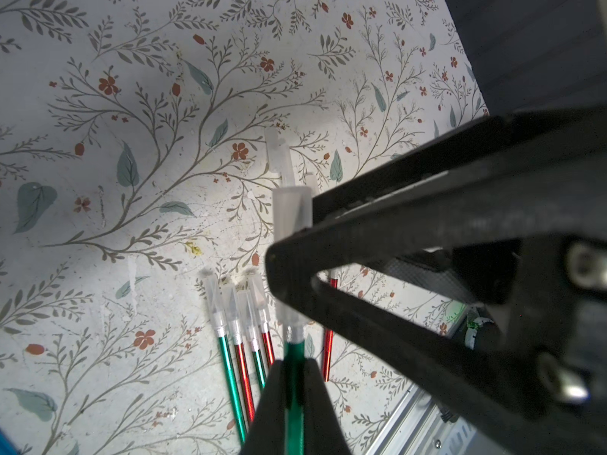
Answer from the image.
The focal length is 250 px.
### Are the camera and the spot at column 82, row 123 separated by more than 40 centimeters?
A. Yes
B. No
B.

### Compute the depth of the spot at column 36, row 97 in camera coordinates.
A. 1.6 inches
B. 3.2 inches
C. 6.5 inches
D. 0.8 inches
C.

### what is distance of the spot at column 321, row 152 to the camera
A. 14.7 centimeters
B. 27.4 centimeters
B.

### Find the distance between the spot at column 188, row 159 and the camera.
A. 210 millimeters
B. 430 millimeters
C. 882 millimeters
A.

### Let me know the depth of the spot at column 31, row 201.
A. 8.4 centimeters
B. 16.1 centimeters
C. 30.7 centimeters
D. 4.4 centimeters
B.

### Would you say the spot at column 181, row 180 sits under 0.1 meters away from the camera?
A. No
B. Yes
A.

